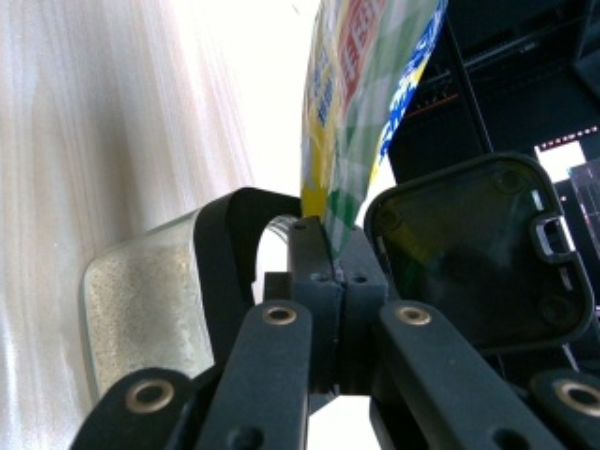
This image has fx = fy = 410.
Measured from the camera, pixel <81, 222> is 16.7 cm away.
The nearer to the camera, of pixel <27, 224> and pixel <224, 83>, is pixel <27, 224>.
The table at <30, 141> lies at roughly 15.8 cm from the camera.
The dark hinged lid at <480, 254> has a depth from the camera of 16.5 cm.
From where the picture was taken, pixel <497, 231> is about 16.2 cm away.
